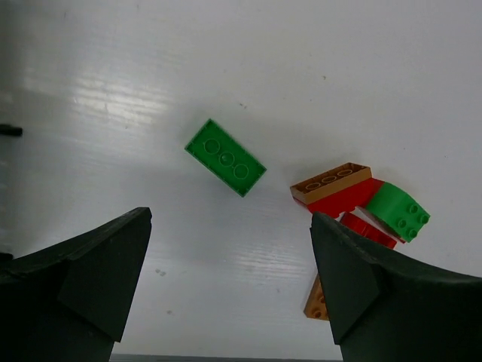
Which side of the green brick seen at (213, 147), left or right in the camera view, faces away from the green lego seen at (392, 205)?
=> Left.
From the viewpoint of someone facing the lens, which side is the green brick seen at (213, 147) on when compared to the green lego seen at (392, 205), right or left?
=> Right.
